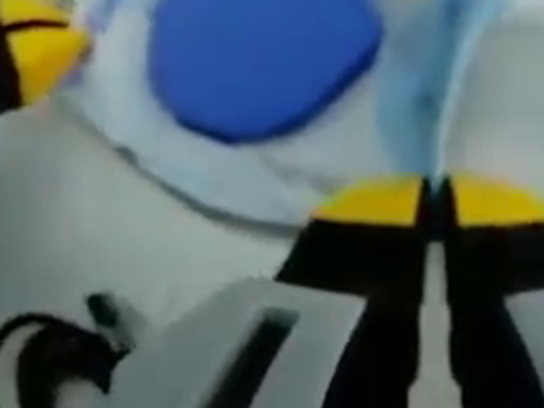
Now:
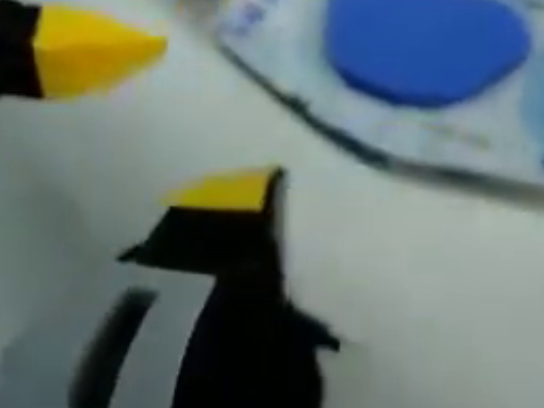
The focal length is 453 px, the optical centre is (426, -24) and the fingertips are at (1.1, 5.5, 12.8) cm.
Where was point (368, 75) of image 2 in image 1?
[197, 110]
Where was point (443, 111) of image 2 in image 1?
[286, 142]
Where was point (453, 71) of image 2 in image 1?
[291, 85]
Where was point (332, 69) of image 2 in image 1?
[162, 107]
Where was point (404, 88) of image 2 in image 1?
[238, 120]
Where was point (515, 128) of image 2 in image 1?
[372, 148]
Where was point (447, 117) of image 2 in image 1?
[291, 150]
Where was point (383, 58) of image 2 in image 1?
[212, 85]
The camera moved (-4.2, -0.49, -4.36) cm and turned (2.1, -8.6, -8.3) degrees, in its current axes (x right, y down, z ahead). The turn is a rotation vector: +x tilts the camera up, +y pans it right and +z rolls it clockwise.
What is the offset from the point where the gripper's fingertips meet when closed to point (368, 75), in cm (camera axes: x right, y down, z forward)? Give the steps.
Match in image 1: (197, 110)
Lens distortion: too large to triangulate
Estimated depth ≈ 20.2 cm
Right of the camera = (x − centre x) × depth ÷ focal length = (368 − 426) × 20.2 ÷ 453 = -2.6 cm
Down from the camera = (y − centre y) × depth ÷ focal length = (75 − (-24)) × 20.2 ÷ 453 = 4.4 cm
From the fingertips = (right, down, depth) − fingertips = (-2.6, 4.4, 20.2) − (1.1, 5.5, 12.8) = (-3.7, -1.1, 7.4) cm
If I closed now, would that point be between the fingertips? no
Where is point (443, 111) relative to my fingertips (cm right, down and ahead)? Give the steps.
Match in image 1: (286, 142)
Lens distortion: too large to triangulate
Estimated depth ≈ 18.9 cm
Right of the camera ≈ 0.7 cm
Down from the camera ≈ 5.8 cm
From the fingertips = (right, down, depth) − fingertips = (0.7, 5.8, 18.9) − (1.1, 5.5, 12.8) = (-0.4, 0.3, 6.1) cm
If I closed now, would that point be between the fingertips? no
